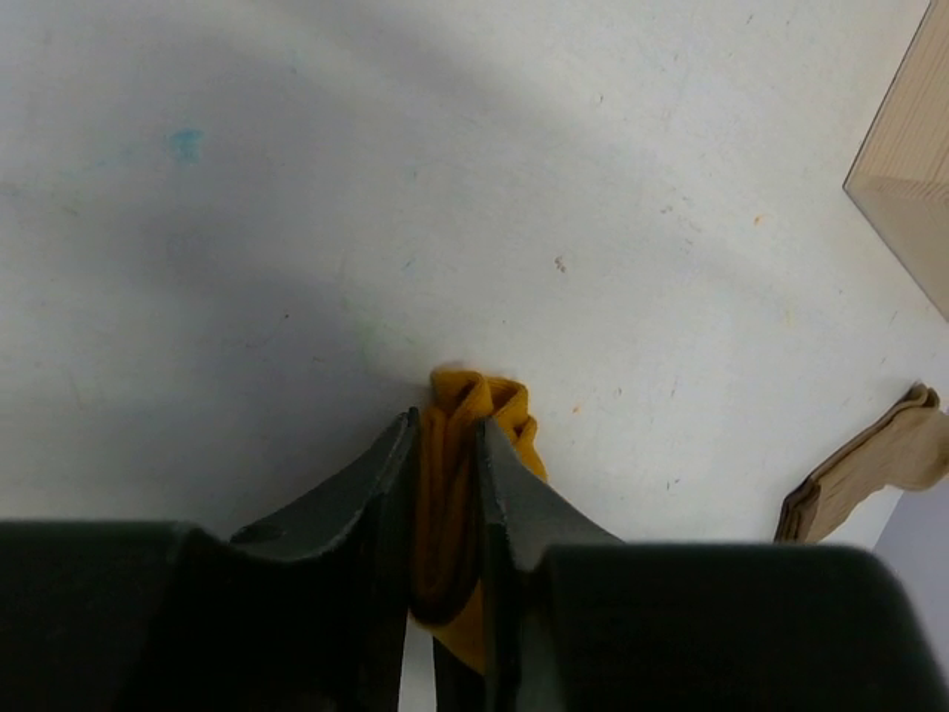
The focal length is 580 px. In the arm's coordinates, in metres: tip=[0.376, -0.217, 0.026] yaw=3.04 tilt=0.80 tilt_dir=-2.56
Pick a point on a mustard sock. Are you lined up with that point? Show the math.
Mustard sock: pixel (447, 586)
Spot straight below the gripper: (449, 428)
Error right in the image ≈ -0.019 m
Error up in the image ≈ -0.022 m
Image right, in the arm's axes = (cos(yaw), sin(yaw)) = (cos(3.04), sin(3.04)) = (-0.995, 0.101)
Image up, in the arm's axes = (-sin(yaw), cos(yaw)) = (-0.101, -0.995)
Move = error right × image right + error up × image up = -0.019 × (-0.995, 0.101) + (-0.022) × (-0.101, -0.995) = (0.021, 0.020) m
New position = tip + move = (0.376, -0.217) + (0.021, 0.020) = (0.397, -0.197) m
Distance to move = √(0.021² + 0.020²) = 0.029 m
Lined up (within 0.02 m)? 0.029 ≥ 0.02, so no
